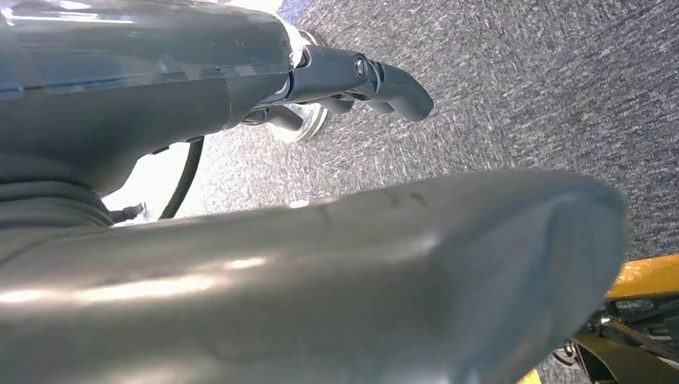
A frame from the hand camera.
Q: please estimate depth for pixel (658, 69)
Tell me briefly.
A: Estimated at 0.462 m.
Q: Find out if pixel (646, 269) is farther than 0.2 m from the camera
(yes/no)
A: yes
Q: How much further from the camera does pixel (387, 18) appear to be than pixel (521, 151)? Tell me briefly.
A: Looks like 0.225 m.
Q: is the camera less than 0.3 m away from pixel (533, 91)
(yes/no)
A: no
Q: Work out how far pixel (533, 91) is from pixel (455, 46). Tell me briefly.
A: Roughly 0.191 m in a straight line.
